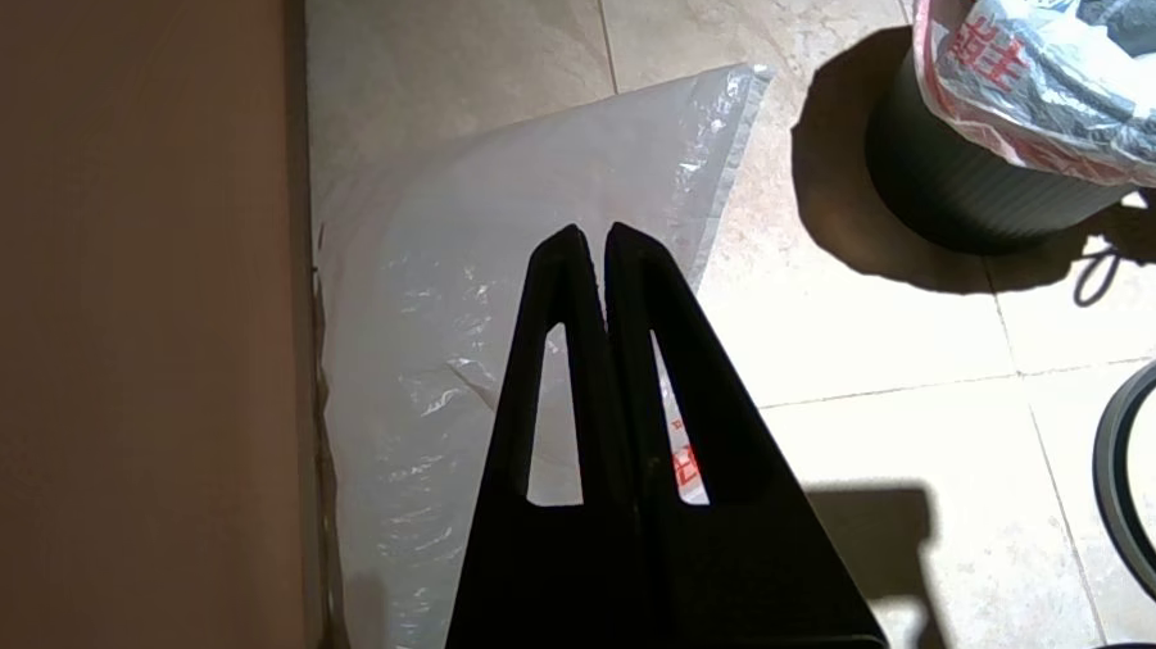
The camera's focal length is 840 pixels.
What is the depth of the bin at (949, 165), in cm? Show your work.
Actual size ~ 18.5 cm
Edge pixels: (870, 116), (1059, 232)
Size in the image = sqrt((1059 - 870)**2 + (232 - 116)**2) = 222 px
Depth = focal length * actual size / size in the image = 840 * 18.5 / 222 = 70.0 cm
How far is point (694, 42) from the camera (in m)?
0.862
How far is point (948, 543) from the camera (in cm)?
68.3
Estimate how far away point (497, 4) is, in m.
0.878
